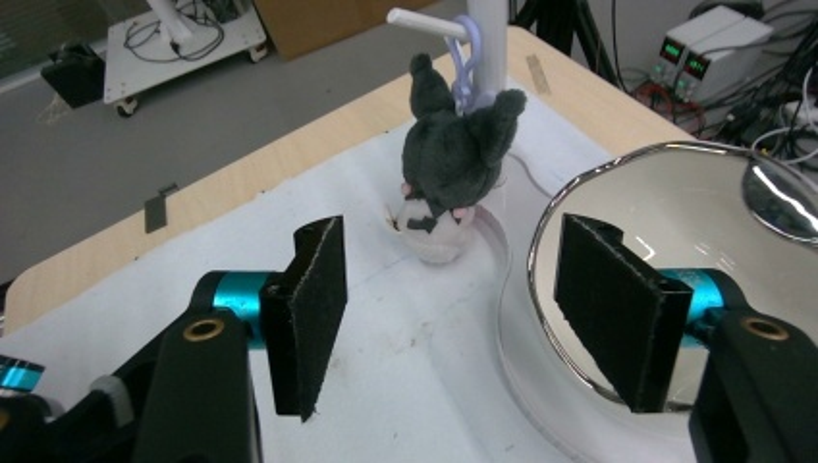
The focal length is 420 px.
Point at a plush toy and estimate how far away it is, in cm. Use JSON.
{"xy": [458, 143], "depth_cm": 24.0}
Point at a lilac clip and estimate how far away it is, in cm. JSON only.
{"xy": [463, 91], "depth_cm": 24.4}
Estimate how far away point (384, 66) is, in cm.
155.7
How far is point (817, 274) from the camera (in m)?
0.186
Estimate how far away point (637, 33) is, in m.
1.459
